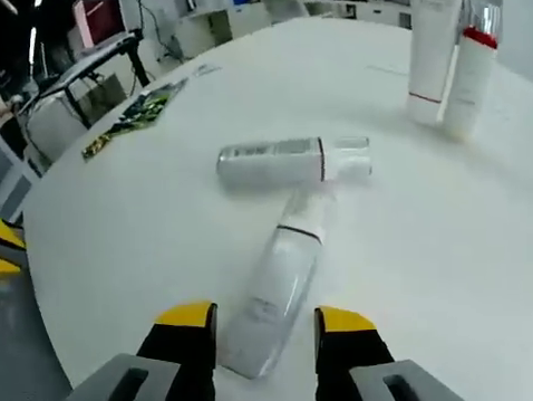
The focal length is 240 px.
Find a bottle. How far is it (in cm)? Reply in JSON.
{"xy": [308, 161], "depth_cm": 16.7}
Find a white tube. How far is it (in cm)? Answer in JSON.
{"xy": [253, 340], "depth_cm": 9.6}
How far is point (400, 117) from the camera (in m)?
0.232
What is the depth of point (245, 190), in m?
0.194
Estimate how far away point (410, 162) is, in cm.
18.7
